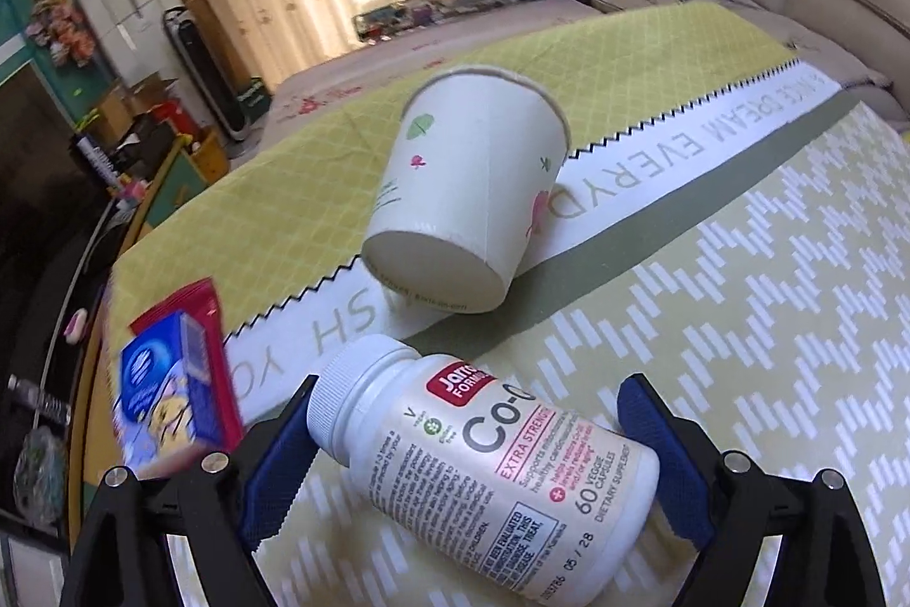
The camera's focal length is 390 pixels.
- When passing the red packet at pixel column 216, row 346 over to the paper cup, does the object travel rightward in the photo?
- yes
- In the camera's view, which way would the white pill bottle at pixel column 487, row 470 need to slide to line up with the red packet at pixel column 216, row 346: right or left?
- left
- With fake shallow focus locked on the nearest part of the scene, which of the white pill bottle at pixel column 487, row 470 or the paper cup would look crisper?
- the white pill bottle
